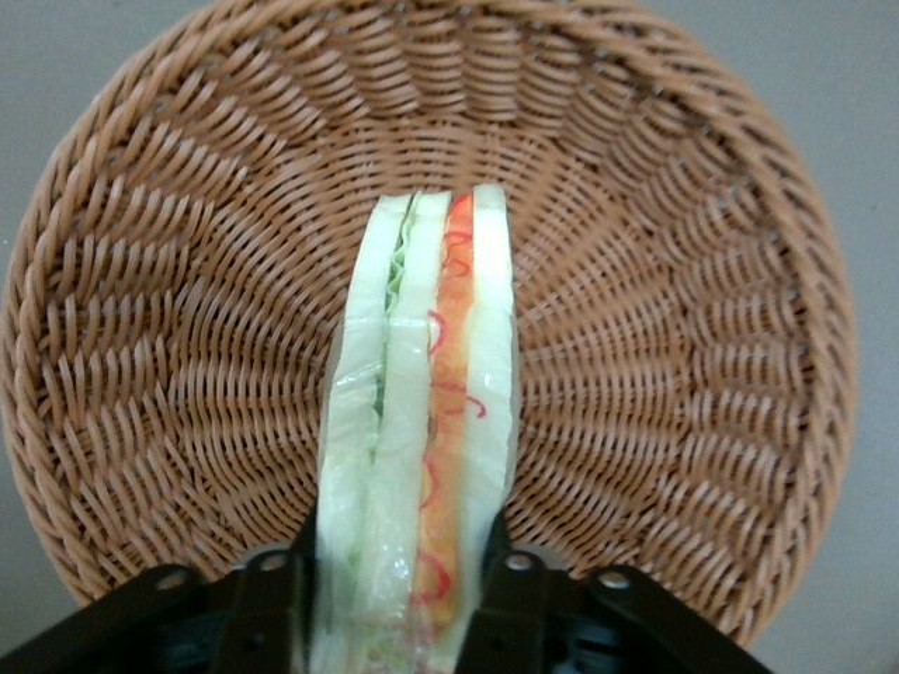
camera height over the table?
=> 23.5 cm
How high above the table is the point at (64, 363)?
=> 4.4 cm
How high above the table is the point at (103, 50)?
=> 0.0 cm
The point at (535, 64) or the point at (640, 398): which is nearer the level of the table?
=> the point at (640, 398)
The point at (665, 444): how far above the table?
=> 1.6 cm
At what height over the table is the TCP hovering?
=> 8.2 cm
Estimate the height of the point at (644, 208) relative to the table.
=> 1.7 cm
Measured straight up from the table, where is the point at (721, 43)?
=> 0.0 cm
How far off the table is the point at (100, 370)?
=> 3.4 cm
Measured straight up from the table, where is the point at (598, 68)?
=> 4.7 cm
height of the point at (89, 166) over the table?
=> 5.5 cm
